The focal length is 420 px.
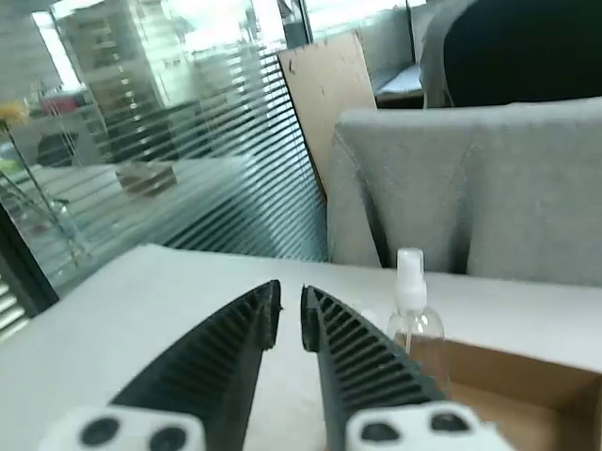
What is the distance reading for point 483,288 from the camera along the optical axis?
0.542 metres

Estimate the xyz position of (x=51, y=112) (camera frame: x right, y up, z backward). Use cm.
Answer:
(-44.7, 19.9, -74.3)

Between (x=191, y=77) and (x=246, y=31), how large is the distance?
231 millimetres

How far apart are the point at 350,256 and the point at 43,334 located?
0.475 m

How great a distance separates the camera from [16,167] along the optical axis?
70.5 centimetres

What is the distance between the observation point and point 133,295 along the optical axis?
27.33 inches

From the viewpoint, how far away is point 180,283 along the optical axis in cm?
70.0

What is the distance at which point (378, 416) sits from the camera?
2.93 inches

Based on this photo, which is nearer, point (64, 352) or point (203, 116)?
point (64, 352)

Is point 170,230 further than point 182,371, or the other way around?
point 170,230

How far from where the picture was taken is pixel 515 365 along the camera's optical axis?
1.214 feet

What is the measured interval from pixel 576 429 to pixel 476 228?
0.744 feet

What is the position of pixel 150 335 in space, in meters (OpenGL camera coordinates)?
(-0.211, -0.148, -0.571)

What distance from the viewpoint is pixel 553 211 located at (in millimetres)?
456

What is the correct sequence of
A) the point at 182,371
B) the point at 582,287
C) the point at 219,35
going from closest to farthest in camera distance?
the point at 182,371 → the point at 582,287 → the point at 219,35

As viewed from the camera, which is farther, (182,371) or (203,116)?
(203,116)

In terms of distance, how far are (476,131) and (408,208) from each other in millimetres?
125

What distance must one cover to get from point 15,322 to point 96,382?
283 millimetres

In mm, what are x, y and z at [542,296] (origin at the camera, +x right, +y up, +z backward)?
(277, -83, -503)

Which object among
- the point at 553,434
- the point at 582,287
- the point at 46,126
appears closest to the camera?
the point at 553,434

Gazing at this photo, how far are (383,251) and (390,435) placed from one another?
567 mm

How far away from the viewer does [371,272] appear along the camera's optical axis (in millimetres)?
624

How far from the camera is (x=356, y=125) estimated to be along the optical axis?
1.777 feet
